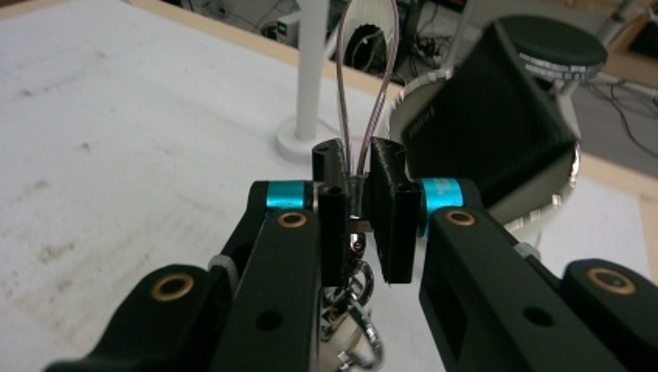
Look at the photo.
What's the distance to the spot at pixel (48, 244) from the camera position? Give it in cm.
That's 23.9 centimetres.
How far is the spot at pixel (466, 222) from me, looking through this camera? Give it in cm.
It's about 7.4 centimetres away.
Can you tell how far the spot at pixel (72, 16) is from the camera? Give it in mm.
Depth: 482 millimetres.
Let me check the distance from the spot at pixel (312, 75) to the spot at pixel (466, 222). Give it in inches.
Close to 9.1 inches.
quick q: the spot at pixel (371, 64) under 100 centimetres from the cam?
no
